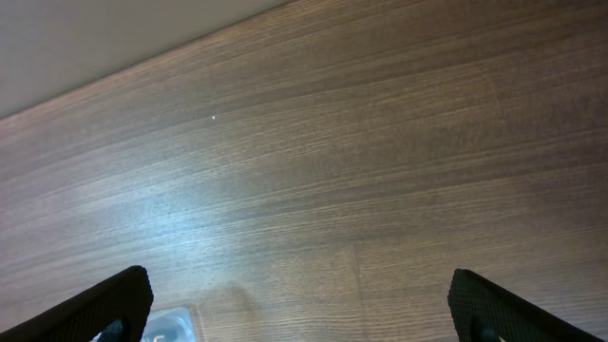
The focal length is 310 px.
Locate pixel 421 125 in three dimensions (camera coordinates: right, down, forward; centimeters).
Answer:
(12.2, -4.5, 31.2)

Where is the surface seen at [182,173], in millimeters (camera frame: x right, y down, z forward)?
(-145, 4, 378)

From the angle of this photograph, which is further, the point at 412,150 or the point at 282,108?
the point at 282,108

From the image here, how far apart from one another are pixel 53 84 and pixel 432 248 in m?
0.527

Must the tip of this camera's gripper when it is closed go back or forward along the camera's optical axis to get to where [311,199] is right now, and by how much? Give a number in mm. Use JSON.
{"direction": "forward", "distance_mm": 239}

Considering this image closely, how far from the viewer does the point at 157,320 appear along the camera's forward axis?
36.8 cm

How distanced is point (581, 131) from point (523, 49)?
3.62 inches

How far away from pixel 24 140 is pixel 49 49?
175mm

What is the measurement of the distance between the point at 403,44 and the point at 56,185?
1.601 ft

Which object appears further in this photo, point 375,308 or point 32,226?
point 32,226

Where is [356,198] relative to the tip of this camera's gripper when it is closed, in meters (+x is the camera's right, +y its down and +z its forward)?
(0.058, -0.005, 0.227)

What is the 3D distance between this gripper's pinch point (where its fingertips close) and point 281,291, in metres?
0.258

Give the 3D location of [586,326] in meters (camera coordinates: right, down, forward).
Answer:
(0.245, 0.134, 0.263)

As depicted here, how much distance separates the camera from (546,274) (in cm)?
27.4

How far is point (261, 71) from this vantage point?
0.362 metres

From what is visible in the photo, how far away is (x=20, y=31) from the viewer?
1.061 ft

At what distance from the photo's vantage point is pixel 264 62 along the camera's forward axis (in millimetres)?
363

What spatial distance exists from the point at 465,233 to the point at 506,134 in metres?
0.102

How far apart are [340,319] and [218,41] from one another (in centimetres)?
35.0

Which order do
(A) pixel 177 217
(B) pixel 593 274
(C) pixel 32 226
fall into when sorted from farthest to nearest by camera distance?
(C) pixel 32 226
(A) pixel 177 217
(B) pixel 593 274

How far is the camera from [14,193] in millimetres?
447

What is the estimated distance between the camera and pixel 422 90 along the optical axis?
315 millimetres

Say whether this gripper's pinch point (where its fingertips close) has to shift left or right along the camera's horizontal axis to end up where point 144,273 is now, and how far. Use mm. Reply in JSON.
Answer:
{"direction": "left", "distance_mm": 48}

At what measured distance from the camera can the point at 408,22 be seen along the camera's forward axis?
1.063 feet

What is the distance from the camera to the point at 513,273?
0.280m

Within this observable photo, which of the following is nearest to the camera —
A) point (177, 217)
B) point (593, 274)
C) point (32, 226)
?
point (593, 274)

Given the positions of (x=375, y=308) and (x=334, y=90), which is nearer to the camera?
(x=375, y=308)
